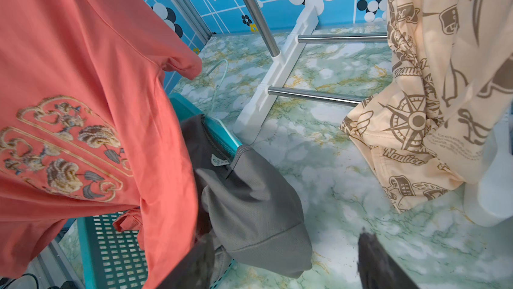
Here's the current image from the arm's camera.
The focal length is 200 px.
Q1. Q: lateral offset of the dark garment at <249, 200> from the end effector's fingertips. Reply in plain English.
A1. Probably 3.3 centimeters to the left.

Q2. Going 5 centimeters along the direction the fingers point: short of the dark garment at <249, 200> still? Yes or no?
A2. Yes

